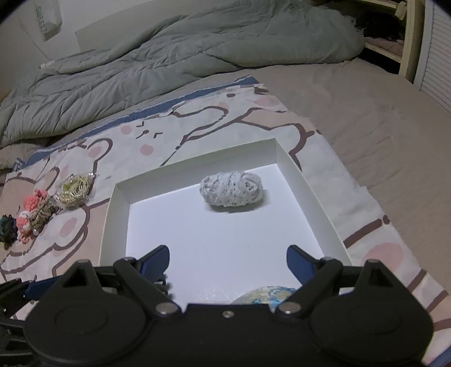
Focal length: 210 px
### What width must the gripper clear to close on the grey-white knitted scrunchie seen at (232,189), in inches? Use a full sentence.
Measured across, the grey-white knitted scrunchie seen at (232,189) comes to 1.8in.

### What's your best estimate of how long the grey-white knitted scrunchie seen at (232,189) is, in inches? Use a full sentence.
Taking its longest dimension, the grey-white knitted scrunchie seen at (232,189) measures about 3.3in.

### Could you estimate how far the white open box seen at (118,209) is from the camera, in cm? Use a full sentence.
The white open box seen at (118,209) appears at a camera distance of 29.3cm.

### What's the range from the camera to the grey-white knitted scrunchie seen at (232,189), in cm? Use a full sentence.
The grey-white knitted scrunchie seen at (232,189) is at a depth of 26.6cm.

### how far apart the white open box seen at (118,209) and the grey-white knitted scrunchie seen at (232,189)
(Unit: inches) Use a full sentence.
The white open box seen at (118,209) and the grey-white knitted scrunchie seen at (232,189) sit about 7.1in from each other.

